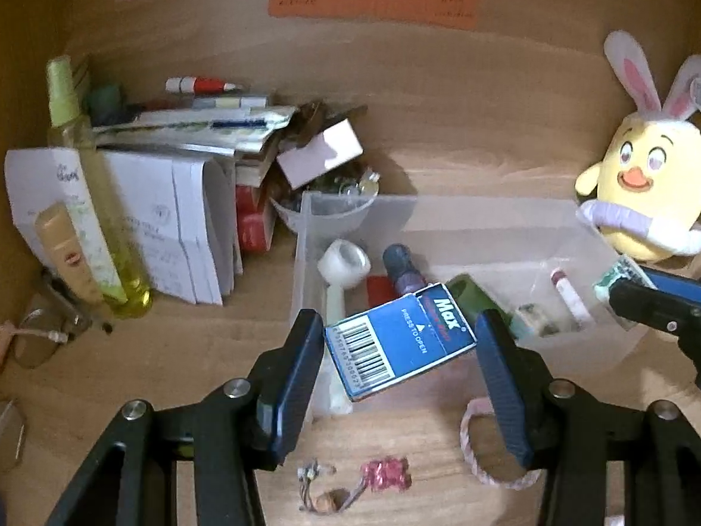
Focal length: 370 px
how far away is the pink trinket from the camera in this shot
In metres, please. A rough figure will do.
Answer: 0.19 meters or so.
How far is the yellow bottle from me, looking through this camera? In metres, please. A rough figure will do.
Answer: It's about 0.20 meters away.
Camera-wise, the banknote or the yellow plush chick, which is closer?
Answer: Going with the banknote.
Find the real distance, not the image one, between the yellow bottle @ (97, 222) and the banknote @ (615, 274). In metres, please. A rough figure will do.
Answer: The distance is about 0.33 meters.
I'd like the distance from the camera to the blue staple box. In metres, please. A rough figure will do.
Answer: Roughly 0.12 meters from the viewpoint.
